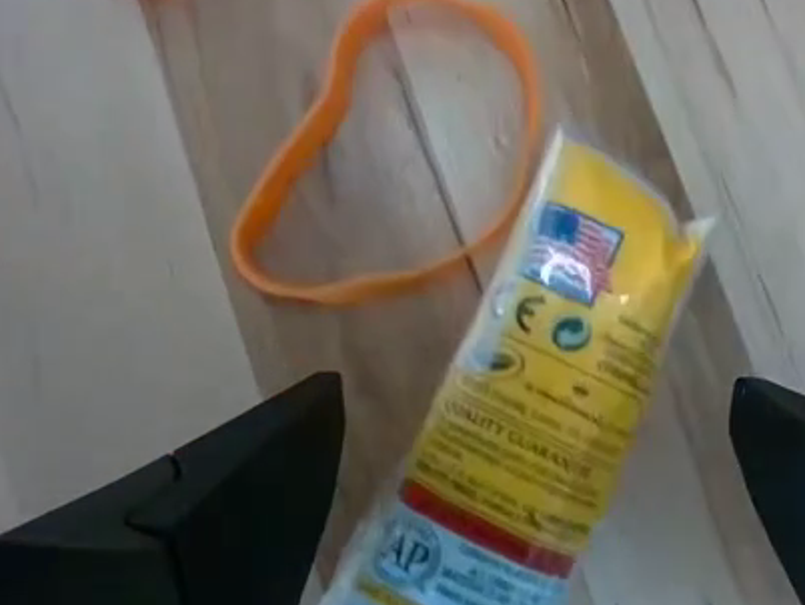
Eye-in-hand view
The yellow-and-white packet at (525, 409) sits 0.5 inches from the gripper's fingertips.
